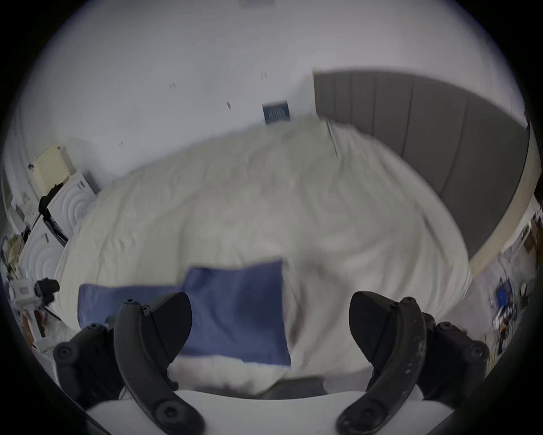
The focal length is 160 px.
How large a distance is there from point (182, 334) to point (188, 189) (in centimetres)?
51.8

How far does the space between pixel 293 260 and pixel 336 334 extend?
0.475 ft

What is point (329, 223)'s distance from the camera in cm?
31.8

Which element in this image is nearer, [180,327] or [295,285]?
[180,327]

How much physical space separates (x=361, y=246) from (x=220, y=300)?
0.886 ft

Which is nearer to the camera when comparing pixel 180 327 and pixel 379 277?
pixel 180 327

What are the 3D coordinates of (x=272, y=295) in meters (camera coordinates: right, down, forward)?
(0.002, 0.123, 0.236)

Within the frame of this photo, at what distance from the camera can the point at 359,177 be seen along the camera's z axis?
0.392 meters

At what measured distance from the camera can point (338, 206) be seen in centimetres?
34.3

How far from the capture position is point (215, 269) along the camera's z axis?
0.934 feet

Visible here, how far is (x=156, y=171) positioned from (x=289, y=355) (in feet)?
3.229

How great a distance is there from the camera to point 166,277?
0.932 ft

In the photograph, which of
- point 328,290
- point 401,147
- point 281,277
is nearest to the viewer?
point 328,290

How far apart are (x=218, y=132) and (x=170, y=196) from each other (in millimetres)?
745

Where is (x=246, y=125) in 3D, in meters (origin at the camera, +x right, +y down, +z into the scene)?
(-0.180, -0.658, 1.013)

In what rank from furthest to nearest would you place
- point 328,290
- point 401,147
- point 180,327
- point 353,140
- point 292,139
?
point 292,139 → point 353,140 → point 401,147 → point 328,290 → point 180,327

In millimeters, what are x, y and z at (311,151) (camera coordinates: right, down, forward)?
(140, -232, 519)

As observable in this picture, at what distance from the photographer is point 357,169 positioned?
1.353 ft

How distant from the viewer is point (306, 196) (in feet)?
1.238

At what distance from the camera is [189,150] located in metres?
0.860

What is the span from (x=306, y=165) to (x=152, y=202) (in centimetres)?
56.3

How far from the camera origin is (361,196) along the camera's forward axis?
0.349 meters
